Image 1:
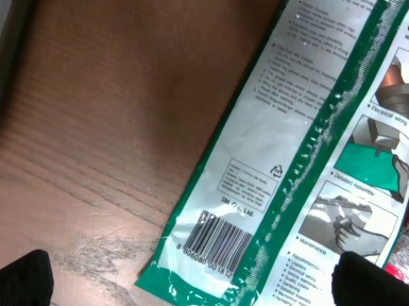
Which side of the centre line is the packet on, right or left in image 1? right
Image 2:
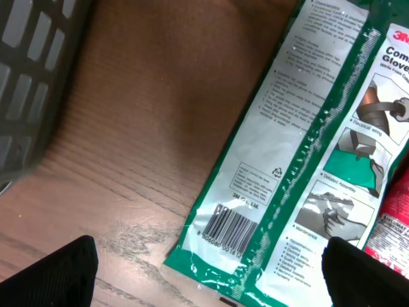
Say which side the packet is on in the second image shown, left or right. right
